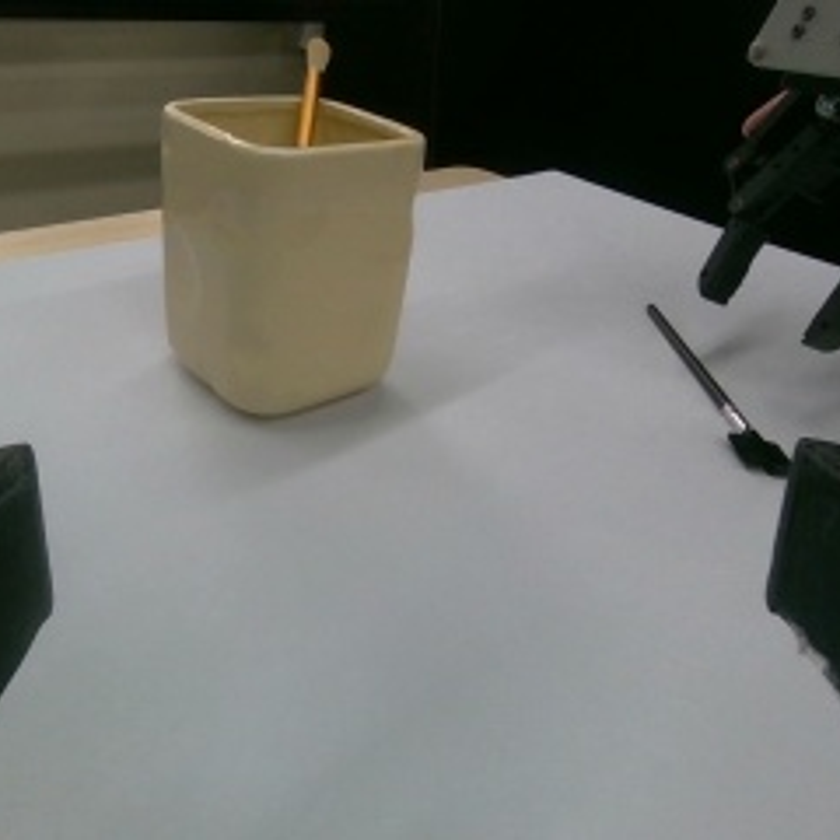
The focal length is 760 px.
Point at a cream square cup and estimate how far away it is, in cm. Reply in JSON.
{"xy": [288, 218], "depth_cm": 25.9}
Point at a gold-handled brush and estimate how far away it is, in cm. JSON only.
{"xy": [320, 54], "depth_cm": 32.4}
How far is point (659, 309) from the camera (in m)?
0.45
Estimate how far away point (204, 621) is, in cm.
22.3
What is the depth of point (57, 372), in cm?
33.0
